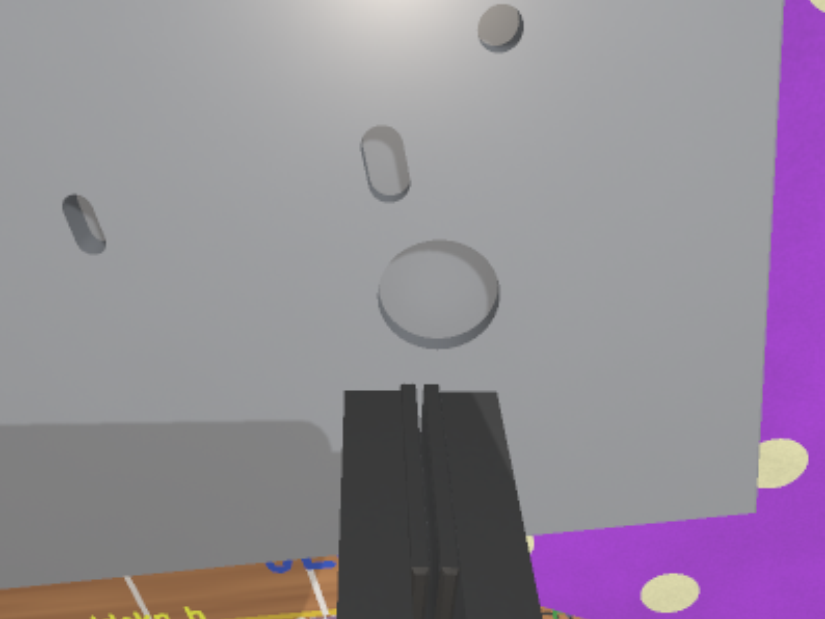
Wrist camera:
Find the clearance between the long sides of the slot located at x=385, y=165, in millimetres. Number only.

7

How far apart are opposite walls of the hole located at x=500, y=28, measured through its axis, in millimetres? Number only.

7

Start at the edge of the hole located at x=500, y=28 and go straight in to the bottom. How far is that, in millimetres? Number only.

7

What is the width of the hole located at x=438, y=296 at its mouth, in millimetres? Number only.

21

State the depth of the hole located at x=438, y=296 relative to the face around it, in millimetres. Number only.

4

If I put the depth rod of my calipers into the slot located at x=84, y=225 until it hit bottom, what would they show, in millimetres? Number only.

6

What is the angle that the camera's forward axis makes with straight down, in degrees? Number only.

27

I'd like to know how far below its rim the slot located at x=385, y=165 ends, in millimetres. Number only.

4

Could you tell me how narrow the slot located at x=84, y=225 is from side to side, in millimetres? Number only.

6

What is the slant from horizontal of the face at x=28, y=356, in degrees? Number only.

0

